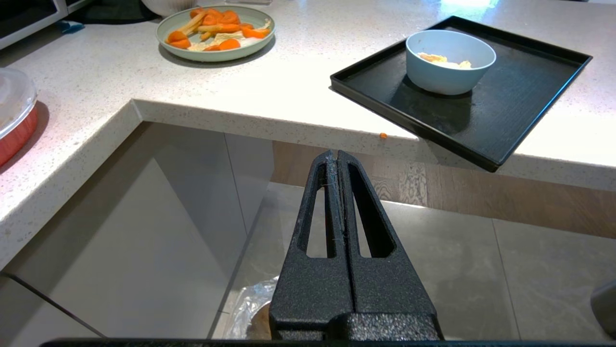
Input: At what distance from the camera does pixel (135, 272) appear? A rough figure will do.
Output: 51 centimeters or so.
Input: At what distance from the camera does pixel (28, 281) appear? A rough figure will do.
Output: 33 centimeters or so.
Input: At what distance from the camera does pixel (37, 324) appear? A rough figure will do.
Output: 35 centimeters or so.
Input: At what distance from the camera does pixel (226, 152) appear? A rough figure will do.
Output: 79 centimeters or so.
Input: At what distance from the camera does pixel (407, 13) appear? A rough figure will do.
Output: 69 centimeters or so.
